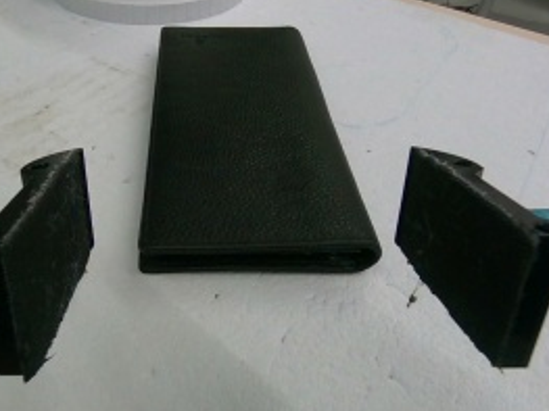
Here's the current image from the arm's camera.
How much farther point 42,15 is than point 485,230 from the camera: 22.3 cm.
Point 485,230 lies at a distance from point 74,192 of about 8.7 cm.
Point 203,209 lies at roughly 18.1 cm from the camera.
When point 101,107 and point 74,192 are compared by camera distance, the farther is point 101,107.
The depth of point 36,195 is 8.2 cm.
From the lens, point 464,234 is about 10.0 cm away.
